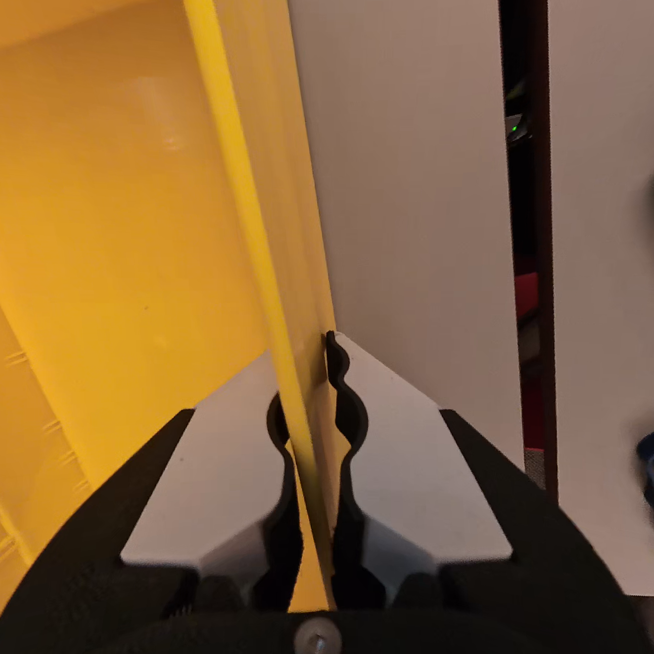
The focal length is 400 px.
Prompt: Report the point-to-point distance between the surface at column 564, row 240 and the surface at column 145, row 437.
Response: They're about 241 millimetres apart.

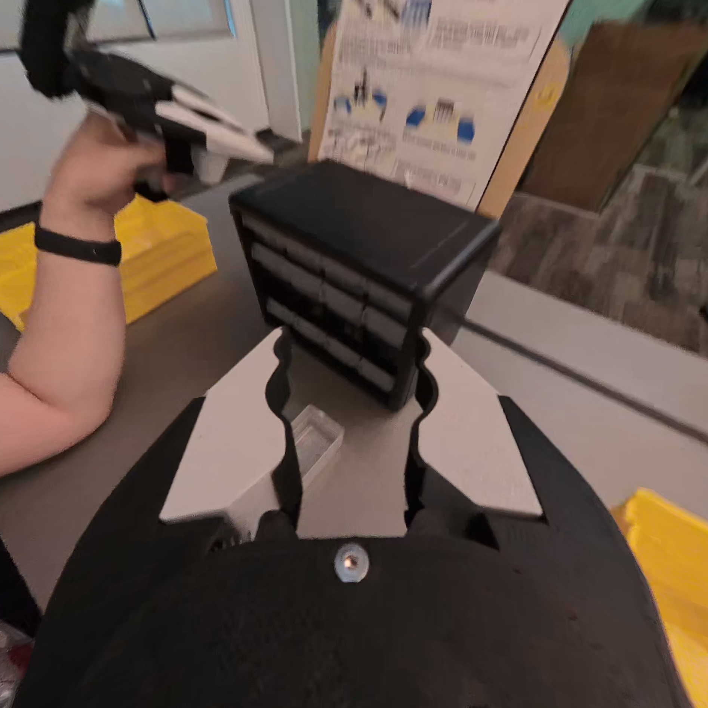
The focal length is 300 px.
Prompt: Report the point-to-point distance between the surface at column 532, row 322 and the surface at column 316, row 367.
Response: They're about 380 millimetres apart.

